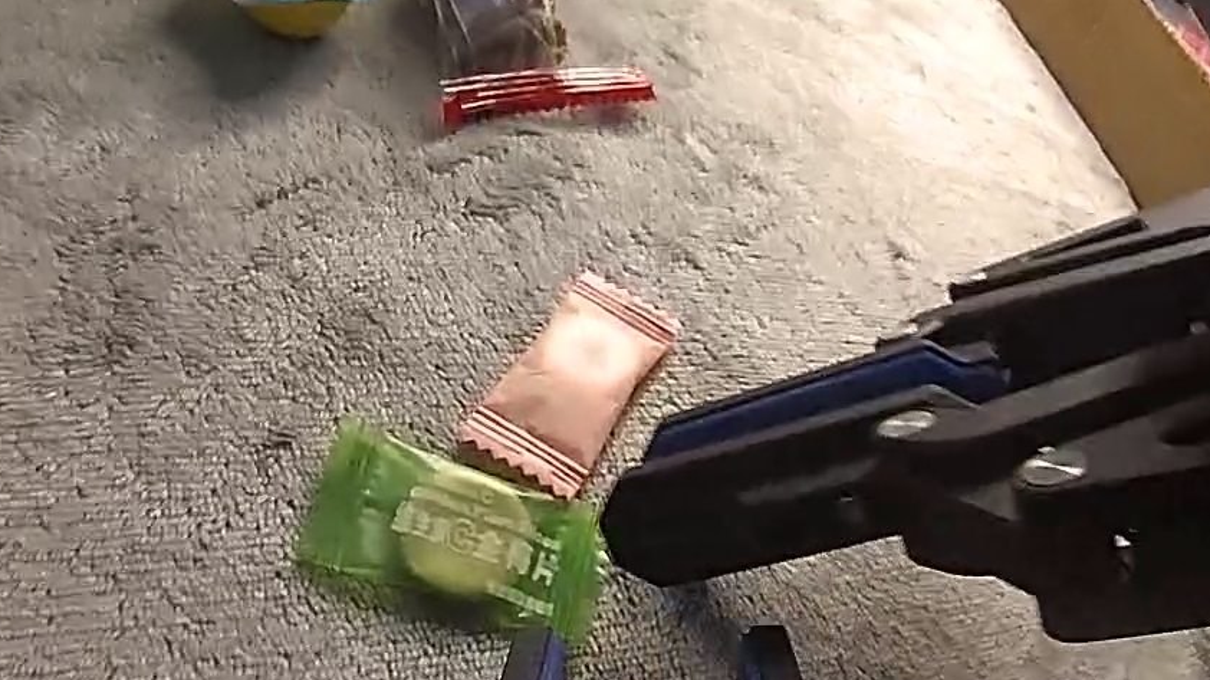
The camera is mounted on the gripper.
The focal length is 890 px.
In a y-up frame laid over the photo, is the y component of the offset vector from the red snack packet seen at (x=561, y=398) toward the green packet seen at (x=400, y=522) positive or negative? negative
Would a gripper entering from the right border of the photo reach the green packet seen at (x=400, y=522) sooner than one entering from the left border? no
